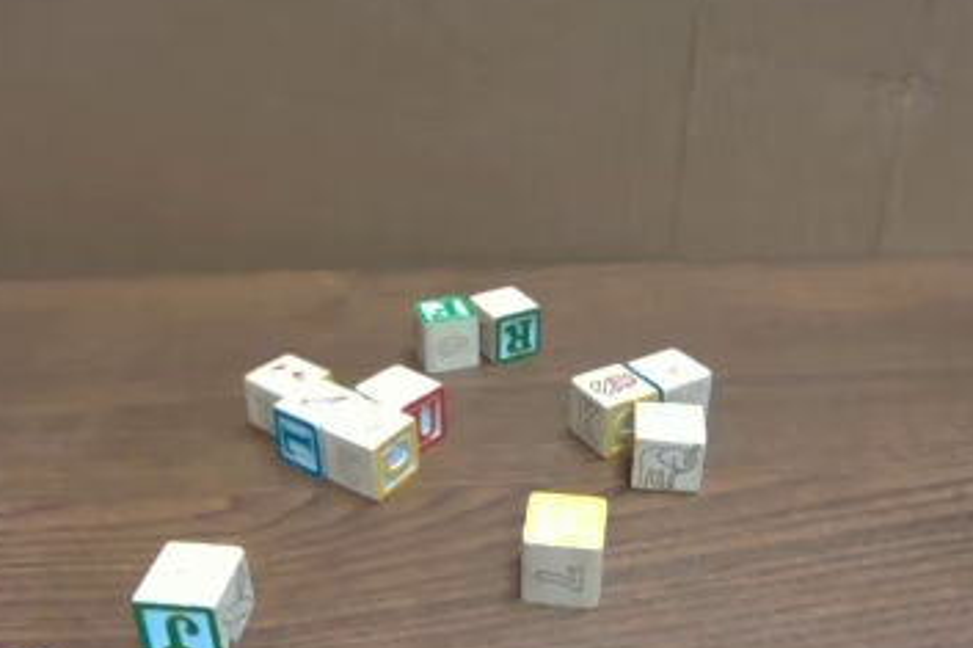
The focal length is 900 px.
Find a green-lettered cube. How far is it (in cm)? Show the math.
Position in the image: (194, 594)
Endpoints: (133, 597), (251, 609)
Size in the image = √((251 − 133)² + (609 − 597)²) = 119 px
Real size ≈ 4.1 cm
Distance from the camera = focal length × real size / size in the image = 900 × 4.1 / 119 = 31.0 cm
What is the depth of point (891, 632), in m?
0.329
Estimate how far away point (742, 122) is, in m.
0.589
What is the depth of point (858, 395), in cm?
47.3
